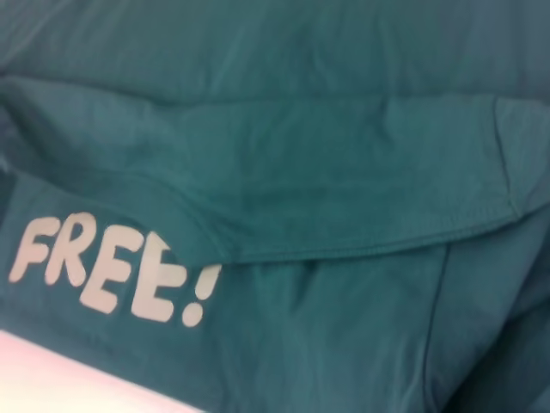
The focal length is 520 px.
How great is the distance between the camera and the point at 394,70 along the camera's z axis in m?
0.29

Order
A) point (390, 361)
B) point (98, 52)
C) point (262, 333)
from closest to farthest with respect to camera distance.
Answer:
point (390, 361)
point (262, 333)
point (98, 52)

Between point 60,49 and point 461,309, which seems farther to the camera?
point 60,49

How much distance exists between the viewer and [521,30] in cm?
26.8

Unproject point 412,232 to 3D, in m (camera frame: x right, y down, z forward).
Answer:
(0.064, 0.012, 0.254)

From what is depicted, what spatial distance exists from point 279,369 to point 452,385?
82 mm

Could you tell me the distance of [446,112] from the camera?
275mm

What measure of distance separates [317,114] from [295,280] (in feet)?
0.32

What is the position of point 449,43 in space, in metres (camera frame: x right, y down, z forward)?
(0.091, -0.089, 0.284)

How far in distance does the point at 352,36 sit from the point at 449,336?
0.594 ft

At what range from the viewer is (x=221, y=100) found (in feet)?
1.11

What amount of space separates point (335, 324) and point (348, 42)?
167 millimetres

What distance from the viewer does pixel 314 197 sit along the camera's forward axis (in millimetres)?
286

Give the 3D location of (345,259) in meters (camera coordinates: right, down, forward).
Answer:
(0.034, 0.026, 0.268)

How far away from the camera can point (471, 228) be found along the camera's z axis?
24.2 cm

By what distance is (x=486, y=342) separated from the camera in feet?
0.75

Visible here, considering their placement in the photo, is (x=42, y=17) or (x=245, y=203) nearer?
(x=245, y=203)

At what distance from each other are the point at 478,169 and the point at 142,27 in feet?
0.90

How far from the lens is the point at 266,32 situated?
343 millimetres

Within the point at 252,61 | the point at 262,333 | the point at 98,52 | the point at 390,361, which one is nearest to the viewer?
the point at 390,361

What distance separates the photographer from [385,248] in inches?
10.15

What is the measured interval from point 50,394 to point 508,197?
11.34 inches

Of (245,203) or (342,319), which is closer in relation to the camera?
(342,319)
